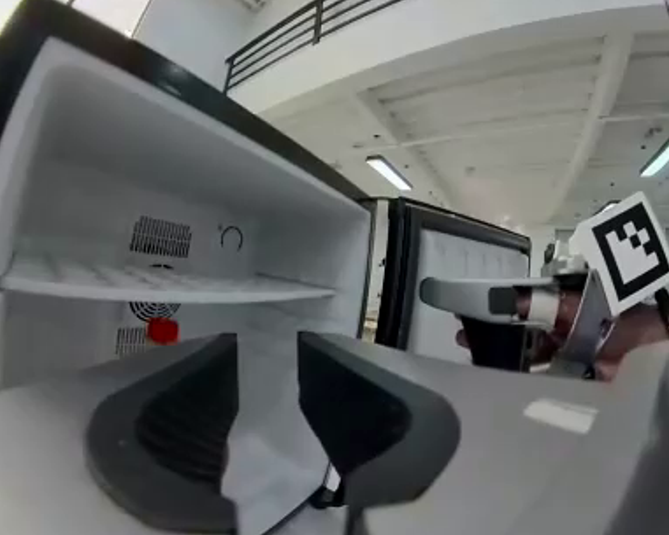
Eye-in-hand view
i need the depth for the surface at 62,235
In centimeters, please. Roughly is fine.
19 cm

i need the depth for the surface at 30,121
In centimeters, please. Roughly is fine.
5 cm

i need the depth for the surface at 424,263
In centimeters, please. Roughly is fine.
37 cm

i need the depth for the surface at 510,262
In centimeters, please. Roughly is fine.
51 cm

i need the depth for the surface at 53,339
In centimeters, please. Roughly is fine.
20 cm

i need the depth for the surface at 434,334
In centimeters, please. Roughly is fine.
40 cm

